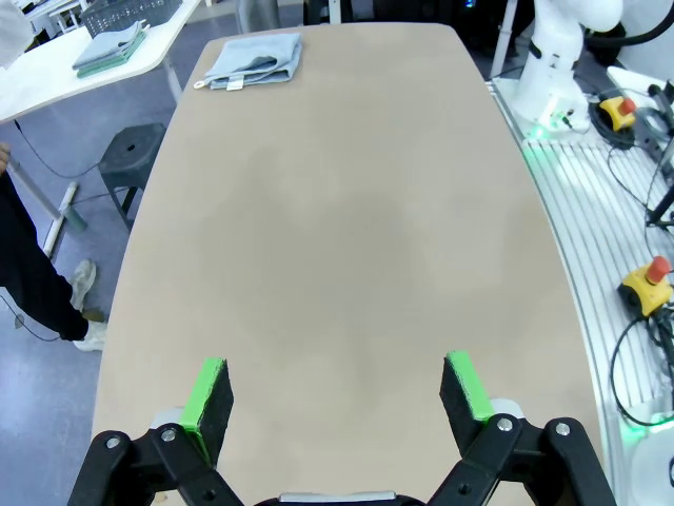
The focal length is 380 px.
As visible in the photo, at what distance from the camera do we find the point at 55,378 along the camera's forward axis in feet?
4.122

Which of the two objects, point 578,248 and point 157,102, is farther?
point 157,102

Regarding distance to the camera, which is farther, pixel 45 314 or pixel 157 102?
pixel 157 102

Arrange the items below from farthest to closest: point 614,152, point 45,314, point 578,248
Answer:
point 45,314 → point 614,152 → point 578,248

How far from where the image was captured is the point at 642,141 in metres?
0.757

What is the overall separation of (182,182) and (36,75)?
1009mm

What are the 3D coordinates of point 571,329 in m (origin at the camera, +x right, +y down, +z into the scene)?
(0.283, 0.084, 0.397)

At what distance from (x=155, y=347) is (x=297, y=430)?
7.74 inches

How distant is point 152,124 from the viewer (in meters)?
1.345

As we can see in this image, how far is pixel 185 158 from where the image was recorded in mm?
573

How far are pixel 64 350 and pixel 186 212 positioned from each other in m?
1.334

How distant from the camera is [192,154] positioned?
1.895 feet

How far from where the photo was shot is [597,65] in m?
2.308

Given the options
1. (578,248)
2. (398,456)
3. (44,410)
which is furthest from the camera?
(44,410)

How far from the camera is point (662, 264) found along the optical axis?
1.536ft

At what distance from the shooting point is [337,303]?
433 millimetres

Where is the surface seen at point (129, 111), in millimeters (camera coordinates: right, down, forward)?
(-1379, -987, 2146)

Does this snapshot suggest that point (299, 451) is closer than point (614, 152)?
Yes

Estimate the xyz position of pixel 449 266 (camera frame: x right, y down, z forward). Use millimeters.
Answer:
(136, 7, 451)

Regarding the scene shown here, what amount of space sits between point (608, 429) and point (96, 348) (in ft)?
5.431

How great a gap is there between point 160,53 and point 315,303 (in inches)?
32.47

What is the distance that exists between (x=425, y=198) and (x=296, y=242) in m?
0.184

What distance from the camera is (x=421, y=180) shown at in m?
0.522
